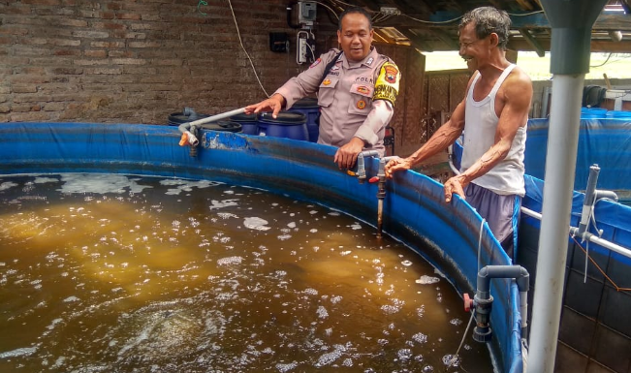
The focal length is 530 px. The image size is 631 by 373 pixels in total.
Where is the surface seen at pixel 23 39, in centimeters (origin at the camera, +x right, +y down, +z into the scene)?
(-349, -176, 636)

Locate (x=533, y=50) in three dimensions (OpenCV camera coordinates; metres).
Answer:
(3.10, -1.93, 7.54)

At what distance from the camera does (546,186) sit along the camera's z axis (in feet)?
3.86

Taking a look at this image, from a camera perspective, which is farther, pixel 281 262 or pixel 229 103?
pixel 229 103

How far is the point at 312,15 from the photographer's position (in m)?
7.46

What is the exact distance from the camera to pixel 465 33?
2.80 meters

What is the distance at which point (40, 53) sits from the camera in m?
6.48

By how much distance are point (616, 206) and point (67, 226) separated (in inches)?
141

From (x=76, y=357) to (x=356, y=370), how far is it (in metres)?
1.23

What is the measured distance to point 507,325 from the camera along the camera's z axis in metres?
1.99

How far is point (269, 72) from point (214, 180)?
10.0 feet

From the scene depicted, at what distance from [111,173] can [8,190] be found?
0.97 meters

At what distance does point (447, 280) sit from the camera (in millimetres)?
3104

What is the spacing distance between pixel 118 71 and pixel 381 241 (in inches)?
190

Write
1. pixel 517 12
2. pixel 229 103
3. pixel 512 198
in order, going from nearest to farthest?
pixel 512 198
pixel 517 12
pixel 229 103

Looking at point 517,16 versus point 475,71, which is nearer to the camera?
point 475,71

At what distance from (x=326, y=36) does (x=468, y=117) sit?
529 cm

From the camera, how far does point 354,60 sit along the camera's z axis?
13.5 ft

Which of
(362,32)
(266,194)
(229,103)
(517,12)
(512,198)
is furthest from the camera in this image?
(229,103)

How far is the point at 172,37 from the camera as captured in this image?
7.10m

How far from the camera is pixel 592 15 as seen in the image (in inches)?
41.8

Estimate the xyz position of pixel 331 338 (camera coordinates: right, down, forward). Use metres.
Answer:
(0.07, 0.72, 2.50)

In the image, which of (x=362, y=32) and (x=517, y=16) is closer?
(x=362, y=32)
